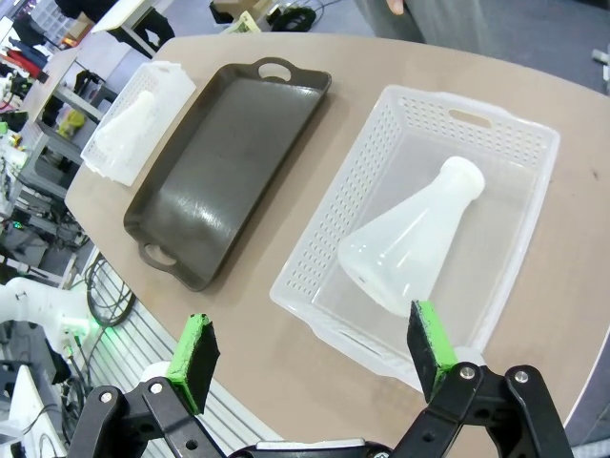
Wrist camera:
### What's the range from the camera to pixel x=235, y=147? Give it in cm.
56.7 centimeters

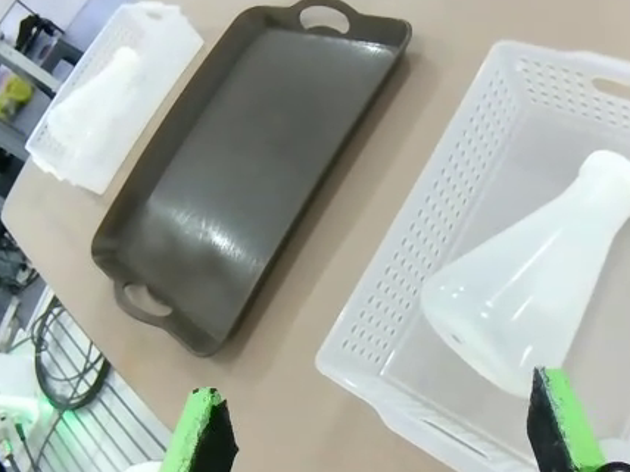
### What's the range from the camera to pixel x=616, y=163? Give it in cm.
32.2 centimeters

